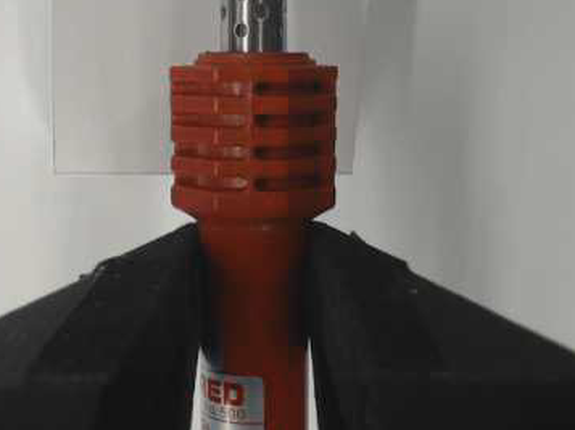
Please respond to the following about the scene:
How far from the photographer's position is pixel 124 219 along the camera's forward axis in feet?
0.701

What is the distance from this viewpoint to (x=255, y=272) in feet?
0.497

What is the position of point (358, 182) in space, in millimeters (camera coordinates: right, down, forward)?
(15, -7, 217)

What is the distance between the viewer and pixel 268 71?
14.6 centimetres

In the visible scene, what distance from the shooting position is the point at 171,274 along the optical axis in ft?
0.409

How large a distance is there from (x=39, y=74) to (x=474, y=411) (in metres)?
0.139

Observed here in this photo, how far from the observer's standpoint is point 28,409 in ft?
0.256

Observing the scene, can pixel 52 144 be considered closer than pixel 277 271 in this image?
No

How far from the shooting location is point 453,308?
107mm

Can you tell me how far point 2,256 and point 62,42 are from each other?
5.1 cm

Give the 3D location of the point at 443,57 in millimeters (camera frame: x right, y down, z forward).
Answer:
(31, -31, 209)

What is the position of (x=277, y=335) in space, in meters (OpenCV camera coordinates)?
(-0.001, 0.018, 0.153)

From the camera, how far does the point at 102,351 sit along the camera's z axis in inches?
3.65

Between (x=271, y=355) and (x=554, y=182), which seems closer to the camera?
(x=271, y=355)

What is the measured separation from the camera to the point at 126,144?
0.632ft

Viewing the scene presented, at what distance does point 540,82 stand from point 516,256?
3.9 centimetres

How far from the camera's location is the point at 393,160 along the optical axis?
216 mm

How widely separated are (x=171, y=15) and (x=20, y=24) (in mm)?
29

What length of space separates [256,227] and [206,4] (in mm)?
54

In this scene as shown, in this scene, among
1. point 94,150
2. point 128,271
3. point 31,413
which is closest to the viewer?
point 31,413

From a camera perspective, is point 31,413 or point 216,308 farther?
point 216,308

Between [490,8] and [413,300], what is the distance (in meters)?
0.112

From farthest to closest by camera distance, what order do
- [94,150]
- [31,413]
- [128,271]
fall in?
[94,150] > [128,271] > [31,413]
